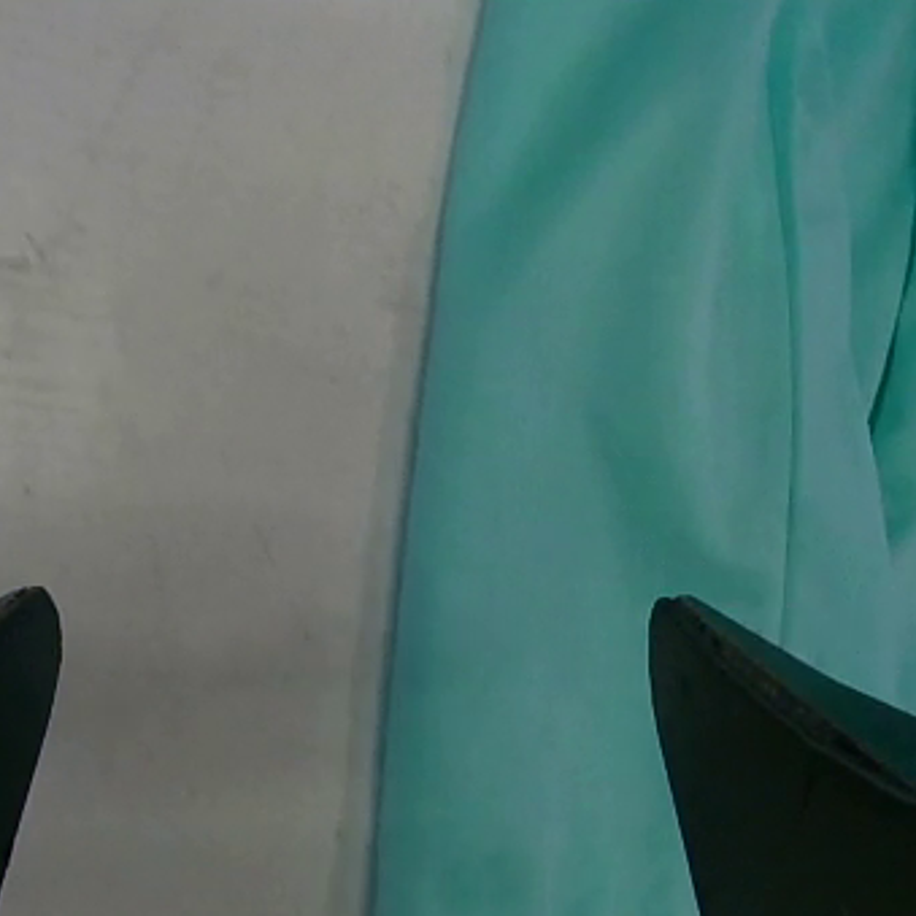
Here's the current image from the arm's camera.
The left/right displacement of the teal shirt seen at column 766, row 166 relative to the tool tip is 101 mm to the right.
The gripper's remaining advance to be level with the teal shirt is 162 mm.
